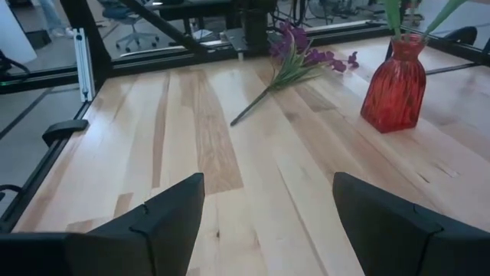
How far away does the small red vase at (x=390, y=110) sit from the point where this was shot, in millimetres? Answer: 307mm
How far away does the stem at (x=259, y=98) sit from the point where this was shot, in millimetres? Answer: 406mm
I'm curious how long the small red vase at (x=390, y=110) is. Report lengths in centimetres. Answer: 11.6cm
